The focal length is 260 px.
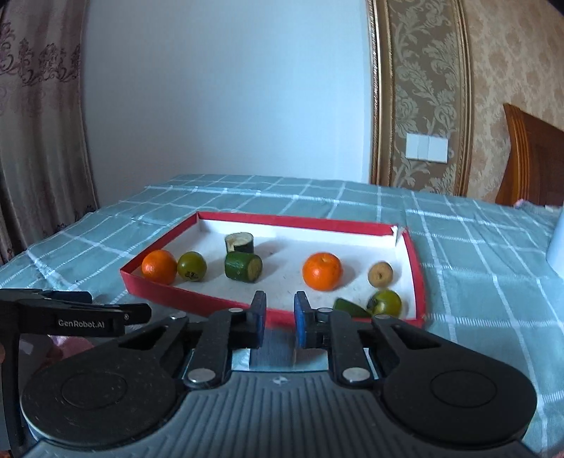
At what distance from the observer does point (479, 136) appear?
77.9 centimetres

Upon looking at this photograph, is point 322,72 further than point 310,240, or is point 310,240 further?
point 322,72

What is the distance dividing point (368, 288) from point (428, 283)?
81 mm

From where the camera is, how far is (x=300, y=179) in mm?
707

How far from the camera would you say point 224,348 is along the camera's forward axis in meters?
0.07

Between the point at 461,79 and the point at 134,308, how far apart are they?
1110 millimetres

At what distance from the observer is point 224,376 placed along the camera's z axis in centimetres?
5.7

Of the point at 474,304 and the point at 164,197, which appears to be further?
the point at 164,197

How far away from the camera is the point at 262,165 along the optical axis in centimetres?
96.5

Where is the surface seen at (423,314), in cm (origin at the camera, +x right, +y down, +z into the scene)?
(12.0, 6.6, 19.0)

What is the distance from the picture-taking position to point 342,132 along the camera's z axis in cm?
88.3

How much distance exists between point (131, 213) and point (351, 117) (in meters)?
0.78

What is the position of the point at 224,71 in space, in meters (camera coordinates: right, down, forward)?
(-0.204, -0.602, 0.823)

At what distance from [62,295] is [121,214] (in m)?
0.35

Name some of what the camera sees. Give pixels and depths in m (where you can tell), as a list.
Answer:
- curtain (39, 123)
- white wall (226, 106): 0.880 m
- white light switch (427, 147): 0.786 m

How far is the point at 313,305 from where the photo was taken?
0.845 feet

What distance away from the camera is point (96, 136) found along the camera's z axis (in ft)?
3.07

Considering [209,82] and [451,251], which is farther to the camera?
[209,82]
